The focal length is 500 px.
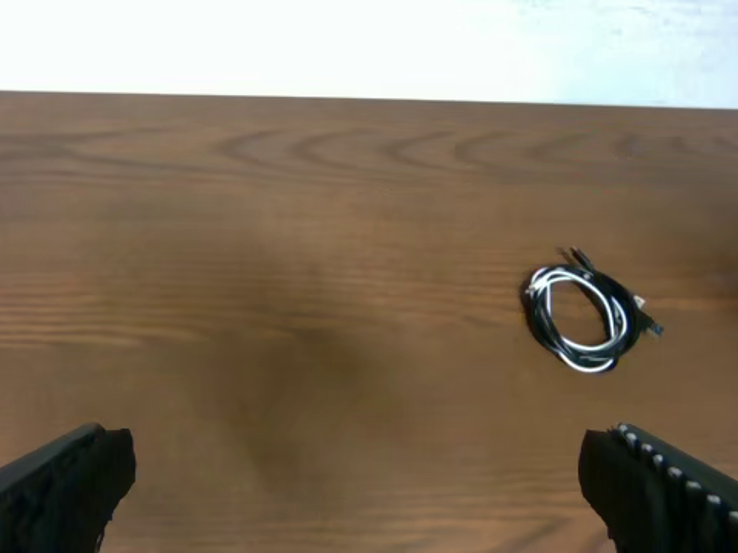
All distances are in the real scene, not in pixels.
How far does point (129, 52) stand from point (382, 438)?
1.690ft

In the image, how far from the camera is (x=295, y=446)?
1.341 ft

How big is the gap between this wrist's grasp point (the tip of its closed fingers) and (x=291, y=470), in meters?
0.33

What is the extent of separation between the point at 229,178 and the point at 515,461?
41.1 cm

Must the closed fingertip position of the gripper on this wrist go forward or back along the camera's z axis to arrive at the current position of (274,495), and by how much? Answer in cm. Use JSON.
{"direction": "forward", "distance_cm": 29.2}

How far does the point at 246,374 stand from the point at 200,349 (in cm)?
4.8

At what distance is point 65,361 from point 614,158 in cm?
67.8

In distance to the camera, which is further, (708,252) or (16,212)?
(708,252)

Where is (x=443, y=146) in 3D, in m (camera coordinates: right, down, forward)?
(0.094, -0.165, 0.637)

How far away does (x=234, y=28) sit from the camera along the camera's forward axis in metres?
0.57

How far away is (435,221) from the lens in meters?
0.56

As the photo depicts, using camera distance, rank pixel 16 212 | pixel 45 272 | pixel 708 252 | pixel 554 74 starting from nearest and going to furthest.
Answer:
1. pixel 45 272
2. pixel 16 212
3. pixel 708 252
4. pixel 554 74

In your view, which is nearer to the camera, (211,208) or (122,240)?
(122,240)

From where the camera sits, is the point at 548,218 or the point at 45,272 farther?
the point at 548,218

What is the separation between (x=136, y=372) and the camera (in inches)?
16.69

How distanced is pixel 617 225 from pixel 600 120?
198 millimetres

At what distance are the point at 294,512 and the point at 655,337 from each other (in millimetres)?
398

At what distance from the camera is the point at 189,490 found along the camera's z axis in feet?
1.25

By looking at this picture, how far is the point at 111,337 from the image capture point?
0.44 m

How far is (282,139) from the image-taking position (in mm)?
605

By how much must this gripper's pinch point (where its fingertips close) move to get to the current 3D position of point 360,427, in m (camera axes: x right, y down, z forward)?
(-0.005, 0.095, 0.330)

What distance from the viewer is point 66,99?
0.59 meters

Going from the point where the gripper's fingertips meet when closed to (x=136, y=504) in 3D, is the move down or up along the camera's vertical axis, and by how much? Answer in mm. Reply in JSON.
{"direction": "down", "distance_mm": 138}

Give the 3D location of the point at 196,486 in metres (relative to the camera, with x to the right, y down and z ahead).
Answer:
(-0.134, 0.163, 0.382)

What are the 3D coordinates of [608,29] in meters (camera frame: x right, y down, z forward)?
(0.303, -0.313, 0.634)

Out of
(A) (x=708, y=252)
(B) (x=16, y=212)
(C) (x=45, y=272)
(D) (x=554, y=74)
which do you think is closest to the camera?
(C) (x=45, y=272)

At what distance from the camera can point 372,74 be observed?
643mm
